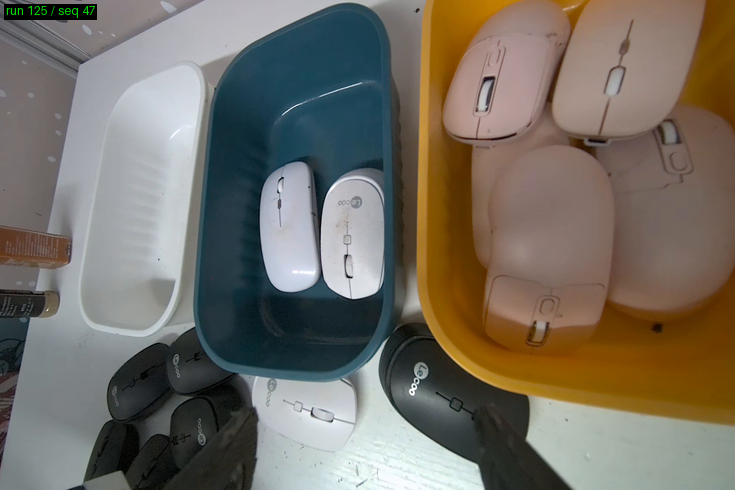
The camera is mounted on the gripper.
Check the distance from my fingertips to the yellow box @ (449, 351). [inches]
2.6

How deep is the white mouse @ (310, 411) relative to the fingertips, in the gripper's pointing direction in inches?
3.3

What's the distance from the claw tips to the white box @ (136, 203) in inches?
15.3

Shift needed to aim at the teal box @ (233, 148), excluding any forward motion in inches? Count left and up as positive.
4.9, 2.0

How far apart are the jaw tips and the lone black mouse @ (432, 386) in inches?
3.9

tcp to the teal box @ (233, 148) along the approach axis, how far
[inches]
8.4

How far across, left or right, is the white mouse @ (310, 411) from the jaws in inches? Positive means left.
1.7

